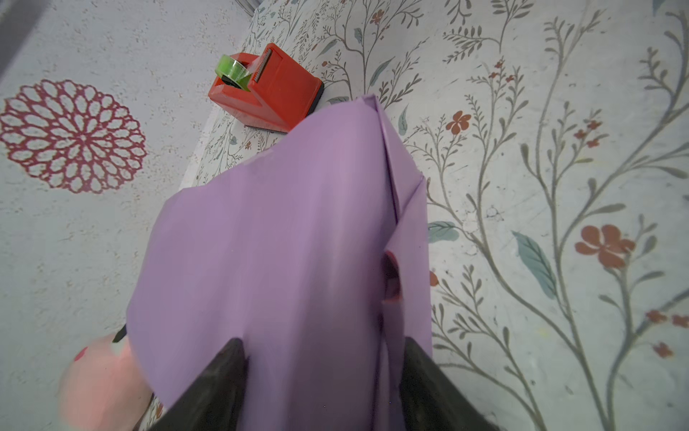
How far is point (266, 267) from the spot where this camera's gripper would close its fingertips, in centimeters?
3.8

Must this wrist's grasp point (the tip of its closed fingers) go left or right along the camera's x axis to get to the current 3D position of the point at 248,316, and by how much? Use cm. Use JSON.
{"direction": "left", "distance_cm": 3.0}

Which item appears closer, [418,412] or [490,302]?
[418,412]

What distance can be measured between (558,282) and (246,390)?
129mm

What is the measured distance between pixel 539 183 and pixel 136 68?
0.622m

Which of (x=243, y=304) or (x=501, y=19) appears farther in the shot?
(x=501, y=19)

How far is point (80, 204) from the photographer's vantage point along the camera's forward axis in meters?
0.397

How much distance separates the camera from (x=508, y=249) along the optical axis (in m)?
0.113

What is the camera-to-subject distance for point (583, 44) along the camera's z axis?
11.9 centimetres

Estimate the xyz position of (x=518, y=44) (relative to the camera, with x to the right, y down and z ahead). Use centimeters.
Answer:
(11.4, -9.2, 14.0)

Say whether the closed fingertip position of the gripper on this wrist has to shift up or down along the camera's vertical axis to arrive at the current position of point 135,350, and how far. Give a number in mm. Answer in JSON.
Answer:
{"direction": "down", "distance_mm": 35}

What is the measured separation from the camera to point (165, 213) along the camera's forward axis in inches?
7.50

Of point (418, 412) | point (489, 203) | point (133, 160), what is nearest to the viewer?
point (418, 412)

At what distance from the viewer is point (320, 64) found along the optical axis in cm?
28.6

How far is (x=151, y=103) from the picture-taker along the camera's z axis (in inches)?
18.62

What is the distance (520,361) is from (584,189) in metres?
0.073

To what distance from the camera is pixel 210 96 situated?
0.316 metres

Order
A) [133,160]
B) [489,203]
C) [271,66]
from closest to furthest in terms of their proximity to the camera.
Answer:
[489,203] → [271,66] → [133,160]

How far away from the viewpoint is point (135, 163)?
451 millimetres

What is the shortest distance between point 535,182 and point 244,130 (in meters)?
0.364

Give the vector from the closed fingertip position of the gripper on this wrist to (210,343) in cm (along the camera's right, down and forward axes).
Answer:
(-5.2, 0.6, 1.9)

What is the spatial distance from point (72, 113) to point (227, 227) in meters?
0.468

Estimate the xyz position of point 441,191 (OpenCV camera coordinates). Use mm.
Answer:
(69, -12, 143)

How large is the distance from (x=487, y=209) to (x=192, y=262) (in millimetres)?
168

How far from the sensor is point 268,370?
7.9 centimetres

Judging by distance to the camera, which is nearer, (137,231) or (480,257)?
(480,257)

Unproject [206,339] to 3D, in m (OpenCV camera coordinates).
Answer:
(-0.056, 0.056, 0.116)
